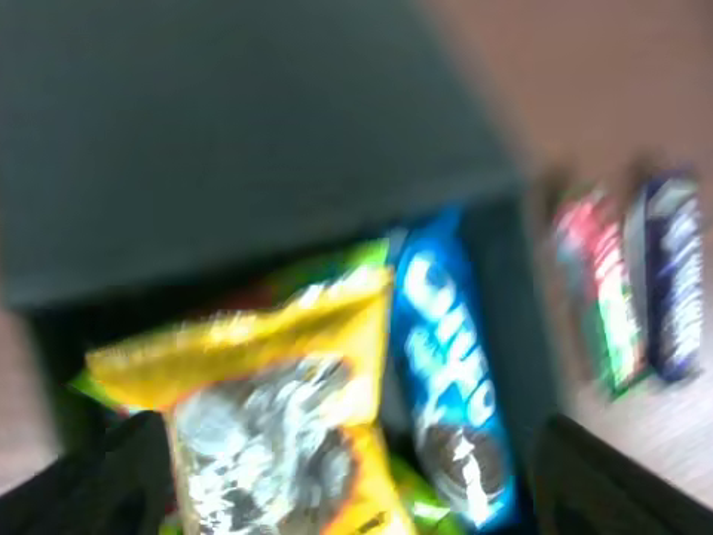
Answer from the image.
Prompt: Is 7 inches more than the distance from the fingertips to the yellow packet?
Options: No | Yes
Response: Yes

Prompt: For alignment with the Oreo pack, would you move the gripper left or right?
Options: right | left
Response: right

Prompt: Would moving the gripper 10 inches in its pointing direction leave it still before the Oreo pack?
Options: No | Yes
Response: No

